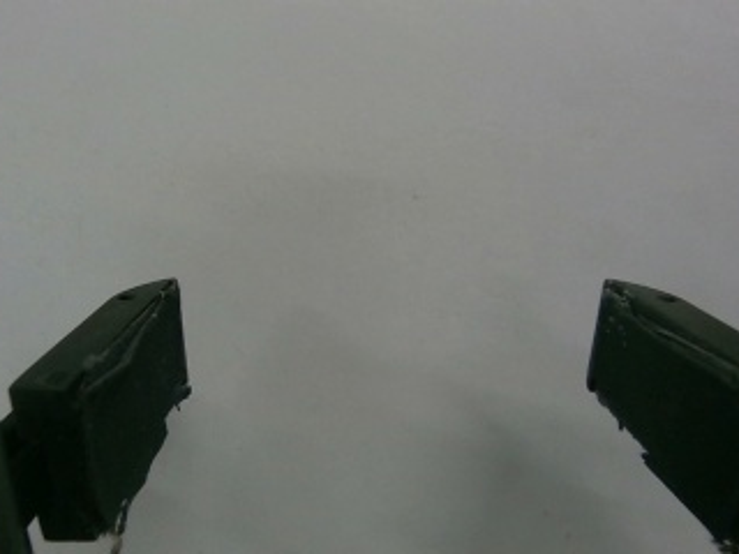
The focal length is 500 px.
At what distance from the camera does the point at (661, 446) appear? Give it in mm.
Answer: About 79 mm.
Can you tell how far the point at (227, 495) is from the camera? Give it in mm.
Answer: About 110 mm.
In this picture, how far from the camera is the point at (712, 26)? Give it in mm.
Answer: About 231 mm.
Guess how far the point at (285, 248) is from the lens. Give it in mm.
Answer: About 146 mm.
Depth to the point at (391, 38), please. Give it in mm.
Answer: About 204 mm.
